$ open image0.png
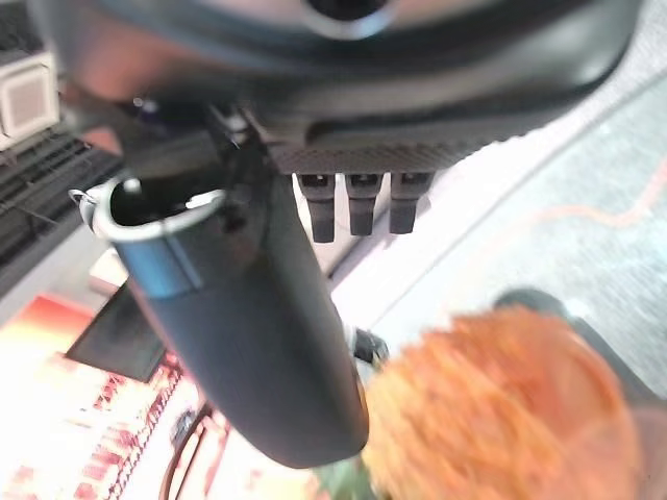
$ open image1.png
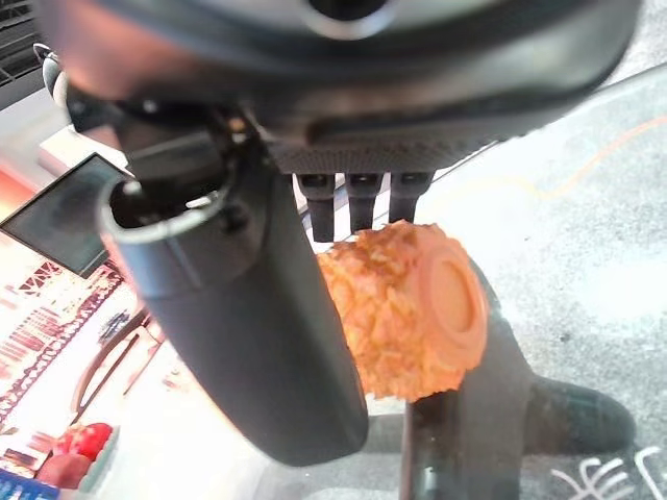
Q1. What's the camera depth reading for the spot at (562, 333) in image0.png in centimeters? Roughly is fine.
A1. about 13cm

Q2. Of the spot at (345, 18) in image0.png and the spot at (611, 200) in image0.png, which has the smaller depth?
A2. the spot at (345, 18) in image0.png

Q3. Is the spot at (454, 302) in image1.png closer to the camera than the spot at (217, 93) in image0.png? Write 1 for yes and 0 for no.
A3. 0

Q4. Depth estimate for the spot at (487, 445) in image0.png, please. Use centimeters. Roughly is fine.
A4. about 11cm

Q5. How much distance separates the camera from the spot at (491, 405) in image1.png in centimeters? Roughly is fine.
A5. about 15cm

